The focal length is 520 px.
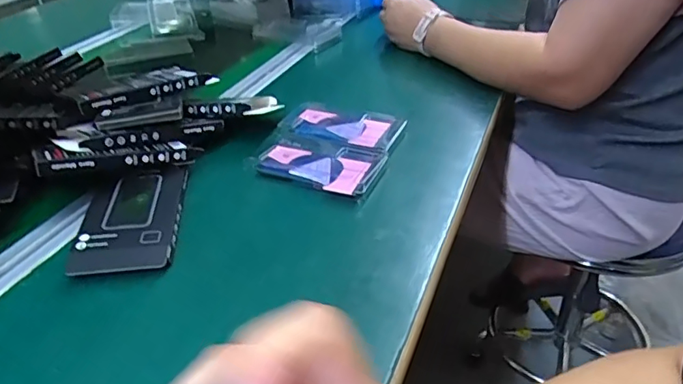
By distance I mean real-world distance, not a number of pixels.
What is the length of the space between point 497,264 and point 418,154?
2.066 feet

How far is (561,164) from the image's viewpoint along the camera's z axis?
683 millimetres

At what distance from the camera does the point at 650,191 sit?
2.179 feet

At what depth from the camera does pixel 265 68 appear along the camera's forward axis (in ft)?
2.44

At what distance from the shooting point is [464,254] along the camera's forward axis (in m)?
1.09

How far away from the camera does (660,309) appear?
106.4 centimetres

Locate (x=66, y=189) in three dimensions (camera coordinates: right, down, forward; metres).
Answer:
(-0.260, -0.003, 0.495)

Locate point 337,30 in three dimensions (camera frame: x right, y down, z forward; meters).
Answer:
(-0.006, -0.257, 0.831)

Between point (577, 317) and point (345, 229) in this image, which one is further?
point (577, 317)

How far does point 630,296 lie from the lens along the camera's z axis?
1.08 meters

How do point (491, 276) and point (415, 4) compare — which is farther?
point (491, 276)

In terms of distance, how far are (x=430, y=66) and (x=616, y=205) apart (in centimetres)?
30.8

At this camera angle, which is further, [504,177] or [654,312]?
[654,312]

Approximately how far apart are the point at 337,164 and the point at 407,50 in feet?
1.11

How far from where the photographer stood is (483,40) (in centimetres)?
65.4

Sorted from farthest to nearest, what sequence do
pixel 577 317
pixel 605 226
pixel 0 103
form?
pixel 577 317 → pixel 605 226 → pixel 0 103

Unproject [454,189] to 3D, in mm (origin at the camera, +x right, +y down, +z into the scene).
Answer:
(105, -2, 487)

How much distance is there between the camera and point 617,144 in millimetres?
645

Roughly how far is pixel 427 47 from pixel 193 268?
479 millimetres

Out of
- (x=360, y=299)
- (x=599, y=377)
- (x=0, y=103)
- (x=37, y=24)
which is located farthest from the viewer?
(x=37, y=24)

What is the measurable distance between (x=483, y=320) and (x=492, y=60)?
0.67 metres

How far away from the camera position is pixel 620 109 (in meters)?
0.62

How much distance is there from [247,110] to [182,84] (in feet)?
0.26
